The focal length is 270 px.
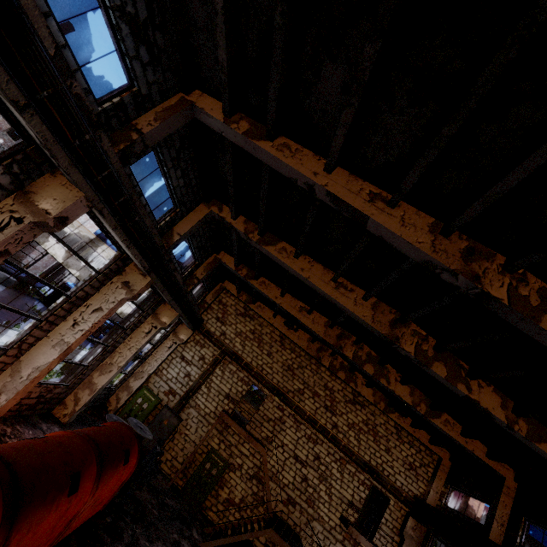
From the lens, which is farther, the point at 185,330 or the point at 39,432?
the point at 185,330

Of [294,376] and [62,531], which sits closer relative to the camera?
[62,531]

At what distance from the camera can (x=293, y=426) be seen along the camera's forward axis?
16.5 m

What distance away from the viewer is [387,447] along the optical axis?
16.5 m

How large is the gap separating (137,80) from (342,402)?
18.3 m

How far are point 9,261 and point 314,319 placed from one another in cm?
1191

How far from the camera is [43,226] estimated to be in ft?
18.0

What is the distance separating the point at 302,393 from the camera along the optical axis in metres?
17.2

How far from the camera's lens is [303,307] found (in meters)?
14.7

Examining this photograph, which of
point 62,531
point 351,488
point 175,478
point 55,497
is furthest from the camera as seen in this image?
point 351,488

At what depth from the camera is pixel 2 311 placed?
18.8 meters

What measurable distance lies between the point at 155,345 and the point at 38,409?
21.1ft

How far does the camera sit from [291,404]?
55.3 feet

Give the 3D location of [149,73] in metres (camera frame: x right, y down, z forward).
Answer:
(-2.88, -4.61, 6.32)

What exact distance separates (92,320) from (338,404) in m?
14.6

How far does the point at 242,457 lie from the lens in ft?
51.1

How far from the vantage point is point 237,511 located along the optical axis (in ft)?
47.8

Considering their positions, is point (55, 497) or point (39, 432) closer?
point (55, 497)

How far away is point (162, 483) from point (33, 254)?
2696 centimetres

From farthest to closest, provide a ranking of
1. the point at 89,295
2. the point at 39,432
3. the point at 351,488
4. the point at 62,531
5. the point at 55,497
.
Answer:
the point at 351,488 → the point at 39,432 → the point at 89,295 → the point at 62,531 → the point at 55,497

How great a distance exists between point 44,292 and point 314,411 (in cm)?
3116

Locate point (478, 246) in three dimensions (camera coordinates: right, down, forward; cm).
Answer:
(460, -60, 614)

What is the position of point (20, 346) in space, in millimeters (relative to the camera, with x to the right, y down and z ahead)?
(-7492, 2160, 8086)
